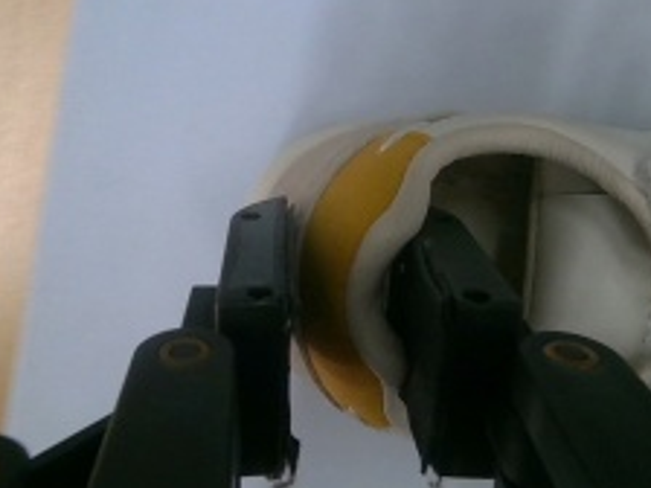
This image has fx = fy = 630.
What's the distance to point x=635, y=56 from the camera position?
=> 17.6 centimetres
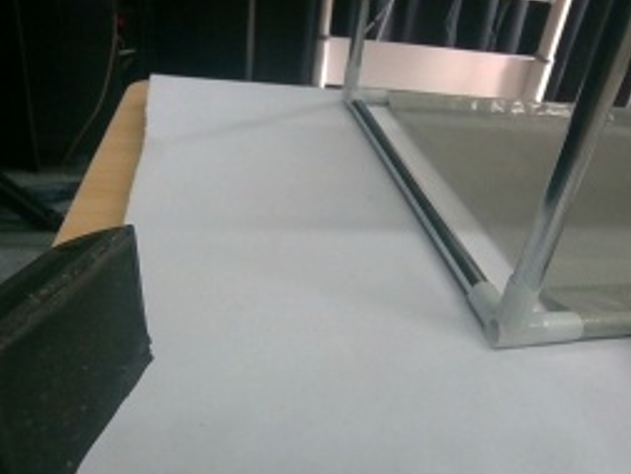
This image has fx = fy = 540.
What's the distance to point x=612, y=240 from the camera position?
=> 26.5 centimetres
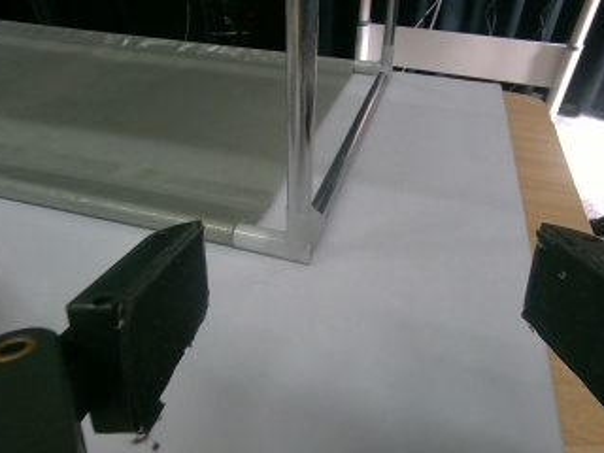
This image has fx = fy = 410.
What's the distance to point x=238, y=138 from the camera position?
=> 27.7 centimetres
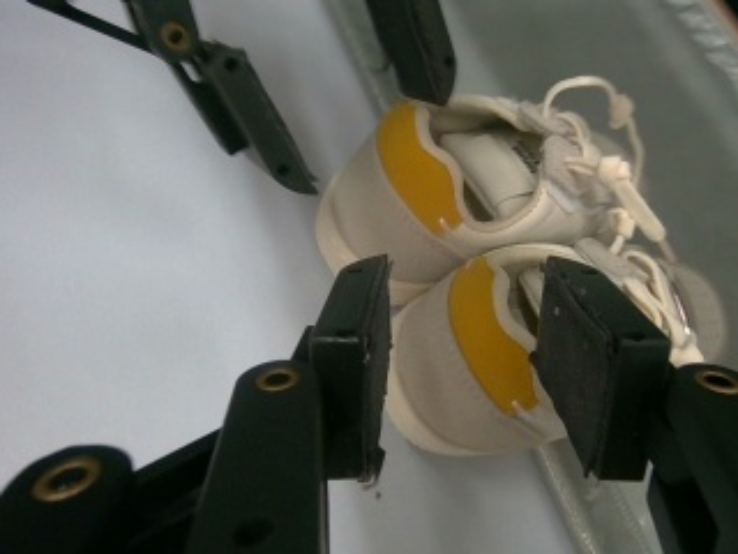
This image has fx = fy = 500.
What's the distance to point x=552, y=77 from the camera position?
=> 28.8 centimetres
